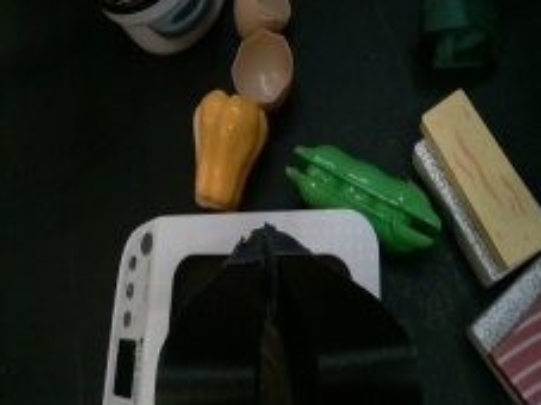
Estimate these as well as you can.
Operator: Find the distance between the yellow pepper at <232, 134> and the camera. (in inches) Digits only.
Robot: 9.4
Operator: Do you know how wide the yellow pepper at <232, 134> is in inches? Digits only.
Robot: 1.6
Operator: How distant is the green pea pod at <403, 217> from the yellow pepper at <232, 134> in inches? Digits only.
Robot: 4.3
Operator: i need the depth for the green pea pod at <403, 217>
(in inches) Digits only.
Robot: 8.3
